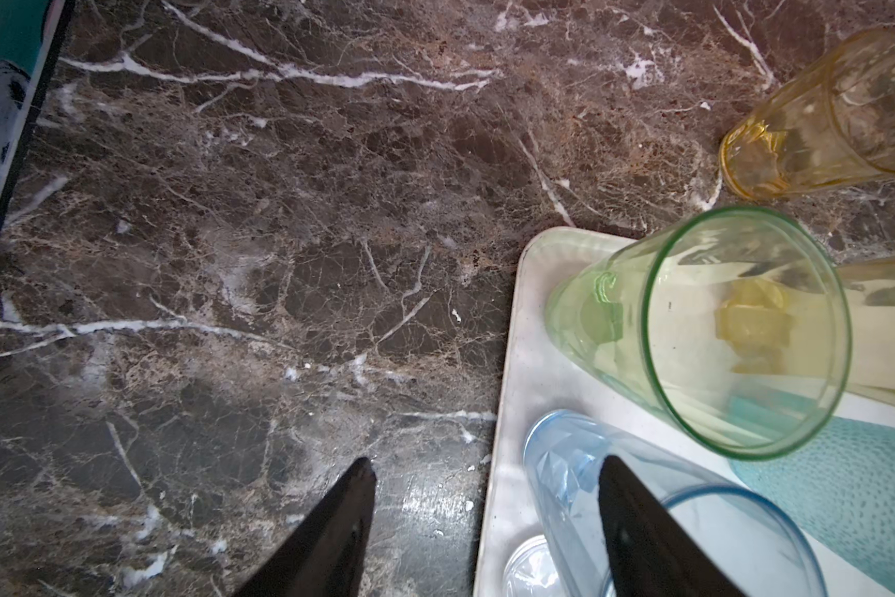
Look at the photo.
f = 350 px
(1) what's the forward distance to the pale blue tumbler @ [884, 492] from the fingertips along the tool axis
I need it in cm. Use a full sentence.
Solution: The remaining forward travel before the fingers are even with the pale blue tumbler @ [884, 492] is 4.4 cm.
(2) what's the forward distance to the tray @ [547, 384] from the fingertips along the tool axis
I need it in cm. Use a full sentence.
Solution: The remaining forward travel before the fingers are even with the tray @ [547, 384] is 13.1 cm.
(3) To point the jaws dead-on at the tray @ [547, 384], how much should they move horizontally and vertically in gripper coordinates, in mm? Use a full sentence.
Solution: To line the gripper up with the tray @ [547, 384] in its own frame, it should move 48 mm to the right and 91 mm down.
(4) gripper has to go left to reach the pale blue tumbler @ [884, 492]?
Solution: no
